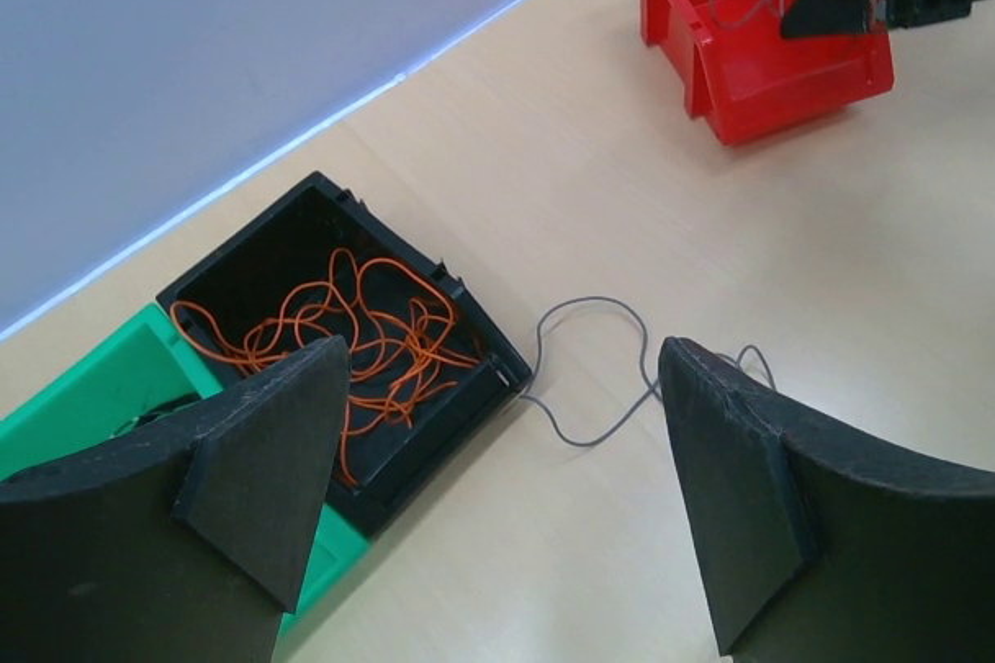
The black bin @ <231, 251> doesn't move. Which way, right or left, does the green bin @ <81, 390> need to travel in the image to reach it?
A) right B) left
A)

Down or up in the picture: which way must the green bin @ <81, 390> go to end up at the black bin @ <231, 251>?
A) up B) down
A)

